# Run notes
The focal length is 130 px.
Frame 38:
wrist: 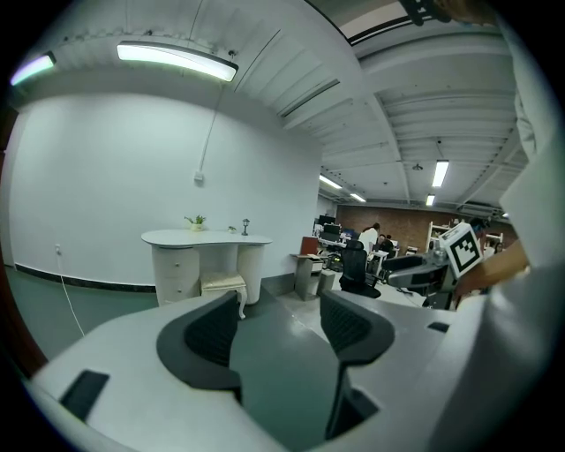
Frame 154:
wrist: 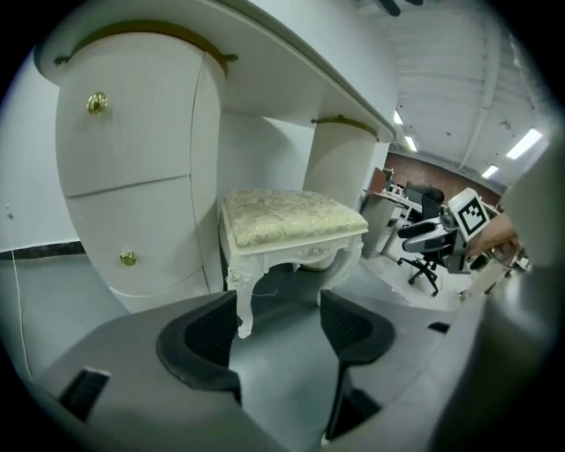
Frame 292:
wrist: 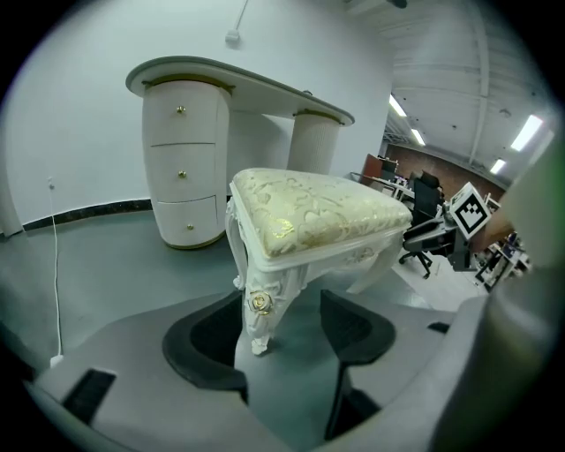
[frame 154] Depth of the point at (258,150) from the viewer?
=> 68 cm
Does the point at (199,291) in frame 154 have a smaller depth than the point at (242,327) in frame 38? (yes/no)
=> yes
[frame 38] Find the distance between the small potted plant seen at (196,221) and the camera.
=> 133 cm
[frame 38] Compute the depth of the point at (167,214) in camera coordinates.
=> 117 cm
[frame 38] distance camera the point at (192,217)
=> 134 cm
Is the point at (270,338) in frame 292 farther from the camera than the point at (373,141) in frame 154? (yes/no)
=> no
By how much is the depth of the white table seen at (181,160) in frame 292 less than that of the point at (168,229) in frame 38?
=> 70 cm
